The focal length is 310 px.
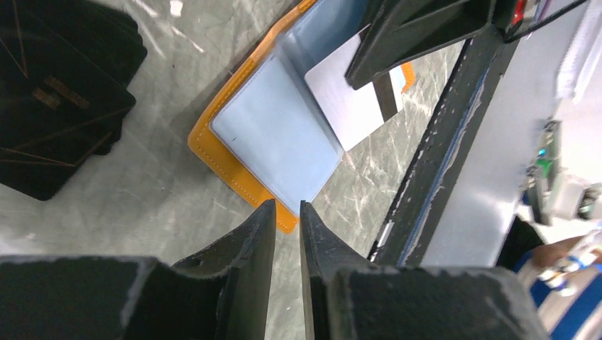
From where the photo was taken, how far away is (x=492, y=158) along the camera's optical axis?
19.46 inches

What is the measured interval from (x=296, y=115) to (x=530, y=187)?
0.796 m

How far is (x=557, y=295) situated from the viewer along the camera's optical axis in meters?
0.867

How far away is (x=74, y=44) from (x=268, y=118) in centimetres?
8.7

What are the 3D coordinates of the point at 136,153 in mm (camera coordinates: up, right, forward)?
(9, -76, 141)

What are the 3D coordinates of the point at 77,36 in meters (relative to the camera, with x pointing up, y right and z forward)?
(0.050, -0.083, 0.113)

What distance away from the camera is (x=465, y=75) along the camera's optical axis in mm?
352

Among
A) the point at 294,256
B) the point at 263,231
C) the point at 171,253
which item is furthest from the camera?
the point at 294,256

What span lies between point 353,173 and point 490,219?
1.536ft

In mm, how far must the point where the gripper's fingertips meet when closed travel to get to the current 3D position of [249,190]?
37

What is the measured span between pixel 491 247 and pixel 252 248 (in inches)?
28.52

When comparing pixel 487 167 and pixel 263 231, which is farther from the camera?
pixel 487 167

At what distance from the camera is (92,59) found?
0.117 m

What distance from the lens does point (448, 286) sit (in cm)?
3.2

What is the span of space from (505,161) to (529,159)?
0.194 metres

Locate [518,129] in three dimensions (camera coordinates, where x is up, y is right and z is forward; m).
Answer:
(0.078, 0.407, 0.565)

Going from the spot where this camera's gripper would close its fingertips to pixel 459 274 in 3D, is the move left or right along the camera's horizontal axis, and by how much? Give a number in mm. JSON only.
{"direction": "right", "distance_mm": 23}

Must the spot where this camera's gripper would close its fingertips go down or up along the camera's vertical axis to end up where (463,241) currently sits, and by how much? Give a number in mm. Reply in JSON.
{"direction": "down", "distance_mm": 97}

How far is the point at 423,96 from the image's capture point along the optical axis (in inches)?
11.91

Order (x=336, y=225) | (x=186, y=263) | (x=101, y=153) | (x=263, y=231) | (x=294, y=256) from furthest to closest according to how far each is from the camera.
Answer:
1. (x=336, y=225)
2. (x=294, y=256)
3. (x=101, y=153)
4. (x=263, y=231)
5. (x=186, y=263)

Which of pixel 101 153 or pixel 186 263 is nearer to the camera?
pixel 186 263

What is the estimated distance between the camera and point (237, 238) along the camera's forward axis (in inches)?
3.69

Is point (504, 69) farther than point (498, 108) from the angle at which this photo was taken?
No

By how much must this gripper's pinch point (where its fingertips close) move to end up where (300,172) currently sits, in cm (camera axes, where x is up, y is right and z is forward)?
(1.7, 0.6, 4.1)

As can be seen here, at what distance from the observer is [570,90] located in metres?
0.666

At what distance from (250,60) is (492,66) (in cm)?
36.7

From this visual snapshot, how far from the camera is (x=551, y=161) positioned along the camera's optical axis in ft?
2.597
